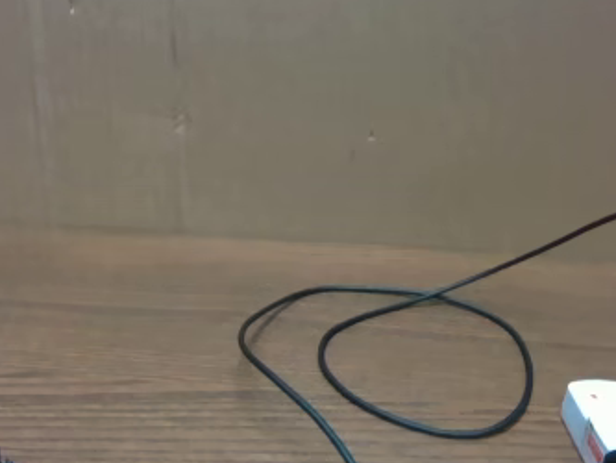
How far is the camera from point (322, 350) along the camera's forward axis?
0.445 meters

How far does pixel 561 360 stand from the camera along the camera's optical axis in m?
0.447

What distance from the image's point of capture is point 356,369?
1.405 ft

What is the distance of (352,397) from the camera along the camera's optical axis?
39.5 centimetres

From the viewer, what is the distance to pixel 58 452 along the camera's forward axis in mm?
343

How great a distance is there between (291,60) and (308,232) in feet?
0.574

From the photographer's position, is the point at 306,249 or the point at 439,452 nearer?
the point at 439,452

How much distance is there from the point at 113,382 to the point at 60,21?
0.364 metres

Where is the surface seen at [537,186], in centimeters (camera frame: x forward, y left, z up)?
(60.3, -23.0, 4.5)

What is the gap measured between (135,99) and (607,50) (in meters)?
0.448

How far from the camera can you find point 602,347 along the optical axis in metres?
0.465

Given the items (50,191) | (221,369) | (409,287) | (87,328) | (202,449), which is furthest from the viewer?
(50,191)

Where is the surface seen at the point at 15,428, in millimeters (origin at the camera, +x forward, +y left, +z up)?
(360, 179, -121)

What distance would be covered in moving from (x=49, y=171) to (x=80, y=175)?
3.4cm

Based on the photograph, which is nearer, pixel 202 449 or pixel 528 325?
pixel 202 449

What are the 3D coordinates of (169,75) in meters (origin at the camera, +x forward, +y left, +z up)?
(0.590, 0.135, 0.151)

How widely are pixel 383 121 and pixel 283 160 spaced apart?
0.106 m

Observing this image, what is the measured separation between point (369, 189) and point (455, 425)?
29.3 centimetres

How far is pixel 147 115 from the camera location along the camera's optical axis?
0.605 metres

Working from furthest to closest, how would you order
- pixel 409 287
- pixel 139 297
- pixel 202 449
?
pixel 409 287 > pixel 139 297 > pixel 202 449

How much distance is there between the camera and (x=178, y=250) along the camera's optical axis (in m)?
0.604

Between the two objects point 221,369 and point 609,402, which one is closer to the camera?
point 609,402

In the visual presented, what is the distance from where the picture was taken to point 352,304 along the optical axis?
51.5 centimetres
